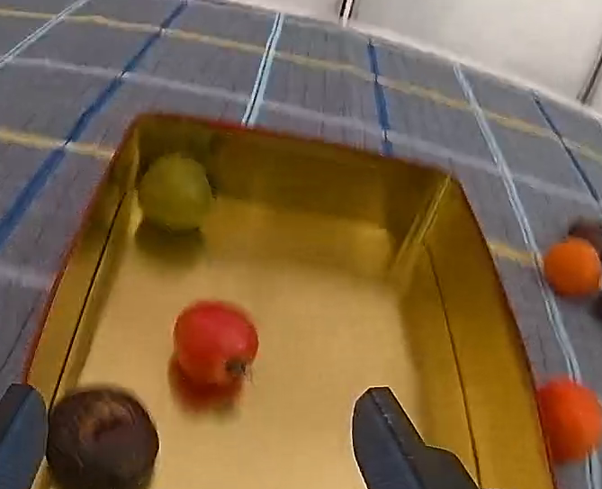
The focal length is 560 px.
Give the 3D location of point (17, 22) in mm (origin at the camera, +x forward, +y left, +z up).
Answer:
(441, 258, 212)

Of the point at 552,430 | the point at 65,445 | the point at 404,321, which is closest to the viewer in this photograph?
the point at 65,445

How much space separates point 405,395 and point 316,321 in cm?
5.5

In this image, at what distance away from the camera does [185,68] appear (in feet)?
1.400

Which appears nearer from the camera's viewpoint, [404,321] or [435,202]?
[404,321]

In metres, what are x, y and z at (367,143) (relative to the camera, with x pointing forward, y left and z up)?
(0.402, -0.050, 0.073)

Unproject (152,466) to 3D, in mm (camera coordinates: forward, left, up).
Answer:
(174, 48, -76)

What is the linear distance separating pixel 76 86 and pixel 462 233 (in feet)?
0.931

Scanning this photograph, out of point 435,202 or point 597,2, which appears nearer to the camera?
point 435,202

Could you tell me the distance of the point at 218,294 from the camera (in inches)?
10.08

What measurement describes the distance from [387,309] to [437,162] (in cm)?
17.2

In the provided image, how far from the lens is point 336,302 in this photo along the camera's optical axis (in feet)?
0.893

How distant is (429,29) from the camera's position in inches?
36.97

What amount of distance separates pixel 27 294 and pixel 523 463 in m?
0.218

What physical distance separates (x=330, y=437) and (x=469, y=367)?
0.246ft

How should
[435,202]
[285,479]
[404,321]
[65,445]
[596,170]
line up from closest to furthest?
[65,445]
[285,479]
[404,321]
[435,202]
[596,170]

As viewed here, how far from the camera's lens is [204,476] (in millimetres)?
187

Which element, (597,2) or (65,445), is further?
(597,2)

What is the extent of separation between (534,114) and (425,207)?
0.333 metres

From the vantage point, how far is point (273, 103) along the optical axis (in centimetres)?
41.5

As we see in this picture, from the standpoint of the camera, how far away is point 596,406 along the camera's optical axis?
0.221 m

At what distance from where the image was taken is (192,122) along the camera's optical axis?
274 millimetres

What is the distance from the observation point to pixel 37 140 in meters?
0.310
